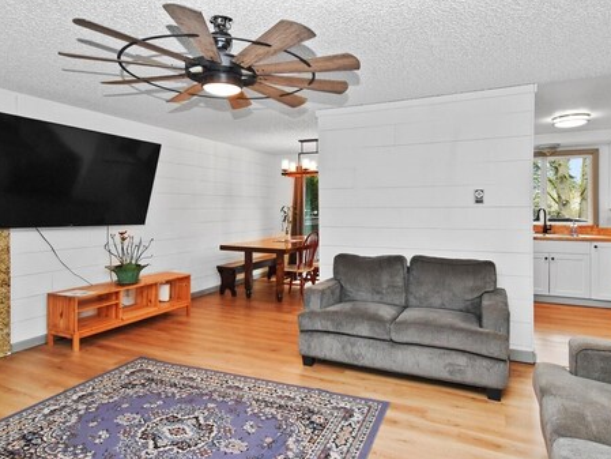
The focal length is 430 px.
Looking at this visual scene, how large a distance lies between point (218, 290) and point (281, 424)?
4.33 metres

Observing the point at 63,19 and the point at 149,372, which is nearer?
the point at 63,19

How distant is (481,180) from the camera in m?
3.95

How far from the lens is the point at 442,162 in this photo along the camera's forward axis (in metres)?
4.11

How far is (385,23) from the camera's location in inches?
98.9

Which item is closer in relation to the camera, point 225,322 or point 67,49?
point 67,49

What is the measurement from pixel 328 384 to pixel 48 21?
296 cm

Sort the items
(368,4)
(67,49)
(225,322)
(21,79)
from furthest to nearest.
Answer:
(225,322)
(21,79)
(67,49)
(368,4)

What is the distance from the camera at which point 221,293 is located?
6514 millimetres

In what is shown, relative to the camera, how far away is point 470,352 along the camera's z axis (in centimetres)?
298

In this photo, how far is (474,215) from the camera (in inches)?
157

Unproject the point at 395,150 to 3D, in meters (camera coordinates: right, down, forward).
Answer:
(0.89, -0.78, 4.30)

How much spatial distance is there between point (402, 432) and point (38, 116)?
4.19m

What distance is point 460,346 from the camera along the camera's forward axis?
2991 mm

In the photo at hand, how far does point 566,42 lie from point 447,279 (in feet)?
6.24

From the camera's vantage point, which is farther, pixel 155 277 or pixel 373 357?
pixel 155 277

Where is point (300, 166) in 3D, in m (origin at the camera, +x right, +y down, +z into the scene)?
(-0.09, -0.96, 6.66)

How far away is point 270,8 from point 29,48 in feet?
5.69

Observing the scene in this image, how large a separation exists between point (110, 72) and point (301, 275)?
3.78 m

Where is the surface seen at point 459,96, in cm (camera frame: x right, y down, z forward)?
(141, -121, 400)

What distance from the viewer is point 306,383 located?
3.19 metres

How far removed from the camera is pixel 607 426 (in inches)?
65.1

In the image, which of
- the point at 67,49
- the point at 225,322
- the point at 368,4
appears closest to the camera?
the point at 368,4
